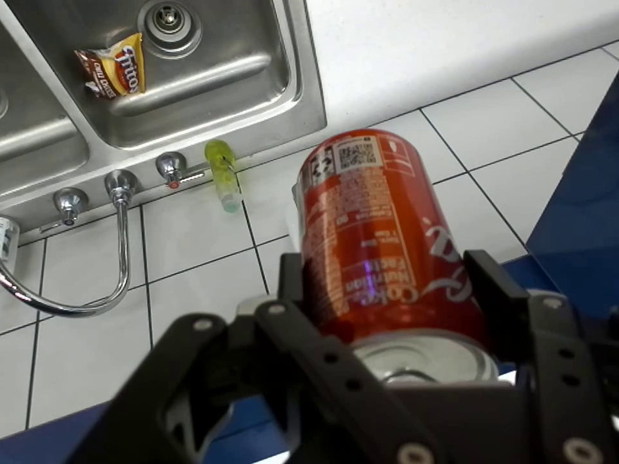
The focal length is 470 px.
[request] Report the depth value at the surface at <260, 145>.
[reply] 89.4 centimetres, roughly.
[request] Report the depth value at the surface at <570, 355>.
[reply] 9.9 centimetres, roughly.
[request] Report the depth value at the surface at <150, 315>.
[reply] 74.3 centimetres, roughly.
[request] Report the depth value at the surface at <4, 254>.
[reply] 79.3 centimetres, roughly.
